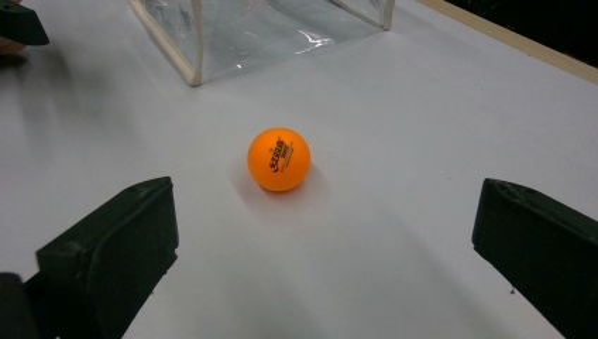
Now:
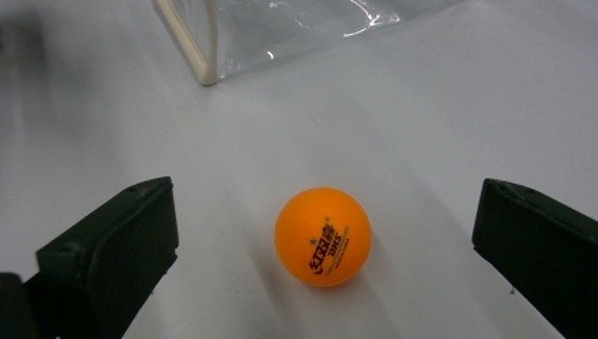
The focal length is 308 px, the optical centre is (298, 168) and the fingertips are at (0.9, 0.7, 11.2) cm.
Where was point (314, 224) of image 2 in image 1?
[271, 141]
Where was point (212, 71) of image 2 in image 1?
[198, 76]
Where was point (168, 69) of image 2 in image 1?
[163, 76]
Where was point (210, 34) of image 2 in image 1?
[198, 53]
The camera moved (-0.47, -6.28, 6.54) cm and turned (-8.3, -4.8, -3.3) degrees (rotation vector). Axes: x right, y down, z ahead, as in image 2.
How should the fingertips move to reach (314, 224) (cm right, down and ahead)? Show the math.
Match in image 1: (271, 141)
Lens distortion: small
With the camera's turn undone = (271, 141) rotated by (8.3, 4.8, 3.3) degrees = (300, 95)
Shift in y = 95 − 224 = -129 px
Pixels from centre = 95 − 168 = -73 px
Depth = (focal length × move down − pixels from centre × move ahead) / shift = (308 × (-6.28) − (-73) × 6.54) / (-129) = (-1934.24 − (-477.42)) / (-129) = -1456.82 / (-129) = 11.3 cm
Right of the camera = (x − centre x) × depth / focal length = (314 − 298) × 11.3 / 308 = 0.6 cm
Down from the camera = (y − centre y) × depth / focal length = (224 − 168) × 11.3 / 308 = 2.1 cm
From the fingertips = (right, down, depth) − fingertips = (0.6, 2.1, 11.3) − (0.9, 0.7, 11.2) = (-0.3, 1.4, 0.1) cm
Would closing now pinch that exact spot? maybe
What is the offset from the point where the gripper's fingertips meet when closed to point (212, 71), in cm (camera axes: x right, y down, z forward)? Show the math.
Match in image 1: (198, 76)
Lens distortion: small
With the camera's turn undone = (198, 76) rotated by (8.3, 4.8, 3.3) degrees = (228, 22)
Shift in y = 22 − 71 = -49 px
Pixels from centre = 22 − 168 = -146 px
Depth = (focal length × move down − pixels from centre × move ahead) / shift = (308 × (-6.28) − (-146) × 6.54) / (-49) = (-1934.24 − (-954.84)) / (-49) = -979.4 / (-49) = 20.0 cm
Right of the camera = (x − centre x) × depth / focal length = (212 − 298) × 20.0 / 308 = -5.6 cm
Down from the camera = (y − centre y) × depth / focal length = (71 − 168) × 20.0 / 308 = -6.3 cm
From the fingertips = (right, down, depth) − fingertips = (-5.6, -6.3, 20.0) − (0.9, 0.7, 11.2) = (-6.5, -7.0, 8.8) cm
Would closing now pinch that exact spot? no
